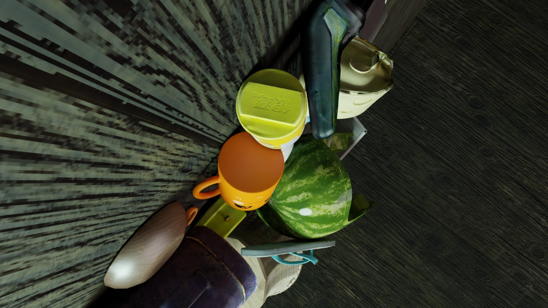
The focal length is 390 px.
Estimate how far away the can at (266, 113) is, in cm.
41.1
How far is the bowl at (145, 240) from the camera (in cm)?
44.3
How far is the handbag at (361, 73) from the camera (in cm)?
50.6
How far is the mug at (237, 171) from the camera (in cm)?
49.5
